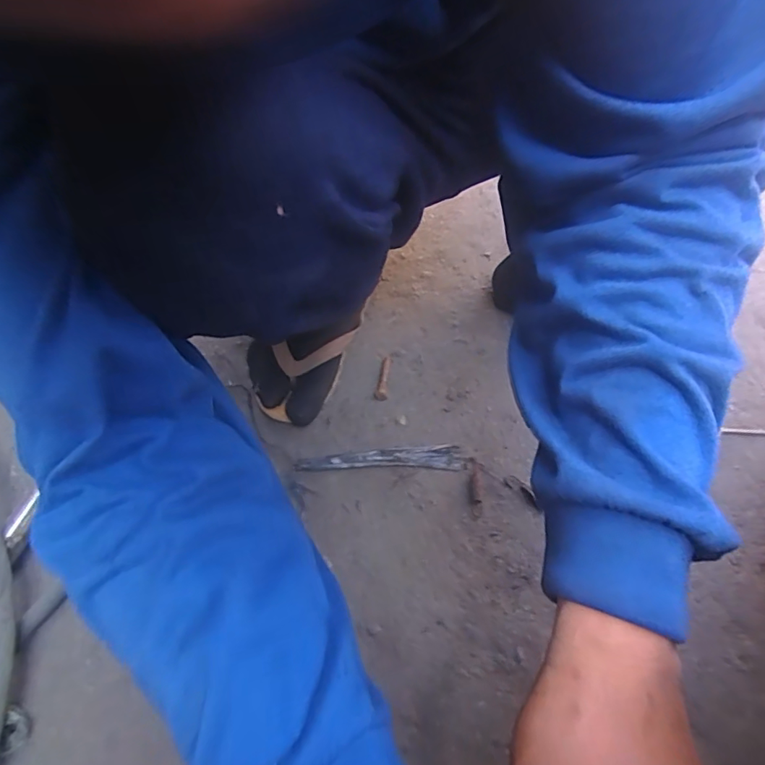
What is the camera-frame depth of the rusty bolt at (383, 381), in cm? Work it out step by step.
Edges: (385, 356), (380, 401)
True size parallel to the image plane ≈ 4.8 cm
Apparent size = √((385 - 380)² + (401 - 356)²) = 45 px
Focal length ≈ 500 px
Distance from the camera = focal length · true size / apparent size = 500 · 4.8 / 45 = 53.3 cm
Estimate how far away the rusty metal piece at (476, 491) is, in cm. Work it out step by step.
Edges: (474, 459), (477, 517)
True size parallel to the image plane ≈ 5.4 cm
Apparent size = √((477 - 474)² + (517 - 459)²) = 58 px
Distance from the camera = focal length · true size / apparent size = 500 · 5.4 / 58 = 46.6 cm
